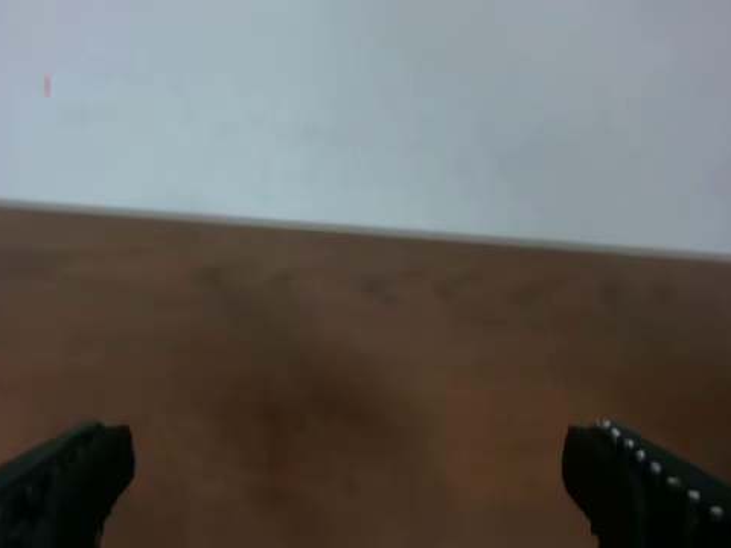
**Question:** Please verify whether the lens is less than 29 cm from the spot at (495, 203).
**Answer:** No.

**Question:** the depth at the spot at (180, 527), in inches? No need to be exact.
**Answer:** 16 in.

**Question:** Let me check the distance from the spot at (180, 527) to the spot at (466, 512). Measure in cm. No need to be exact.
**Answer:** 25 cm.

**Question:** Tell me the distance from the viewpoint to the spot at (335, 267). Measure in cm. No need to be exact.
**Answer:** 63 cm.

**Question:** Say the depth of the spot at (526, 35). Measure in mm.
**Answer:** 508 mm.

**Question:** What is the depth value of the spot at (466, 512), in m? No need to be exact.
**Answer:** 0.45 m.

